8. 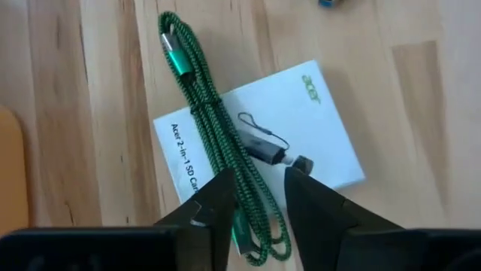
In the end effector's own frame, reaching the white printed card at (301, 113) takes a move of 2.8 centimeters to the right, 1.7 centimeters up and 5.6 centimeters forward.
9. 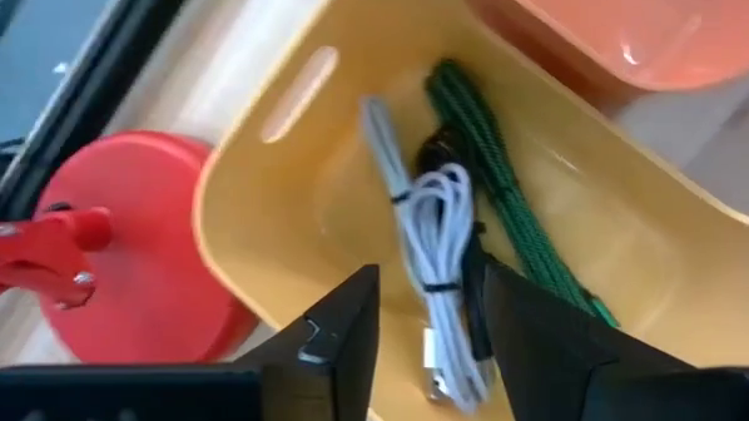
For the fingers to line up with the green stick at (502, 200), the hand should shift 3.7 centimeters to the right.
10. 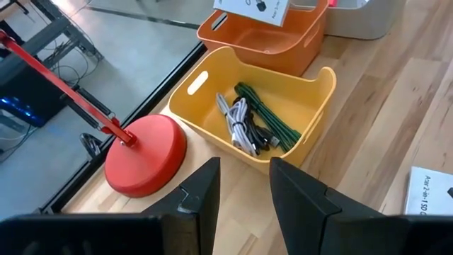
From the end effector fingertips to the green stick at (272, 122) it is 22.5 centimeters.
